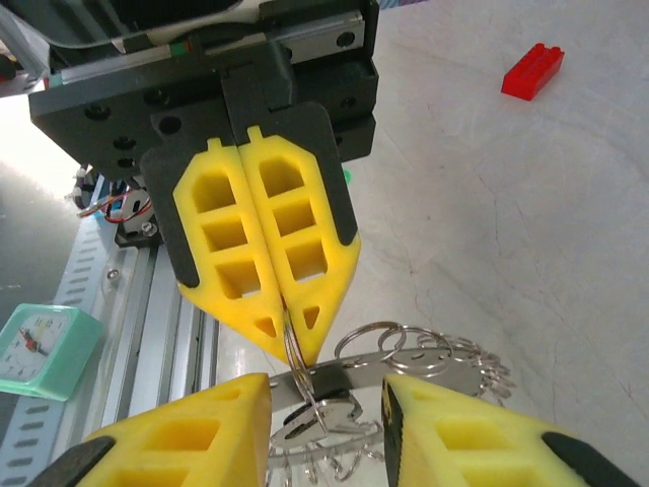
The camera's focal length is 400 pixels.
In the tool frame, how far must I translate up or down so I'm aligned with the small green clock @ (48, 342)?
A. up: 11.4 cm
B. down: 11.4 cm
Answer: B.
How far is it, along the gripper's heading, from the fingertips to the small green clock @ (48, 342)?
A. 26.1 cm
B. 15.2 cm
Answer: B.
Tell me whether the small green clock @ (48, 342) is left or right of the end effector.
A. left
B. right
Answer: A.
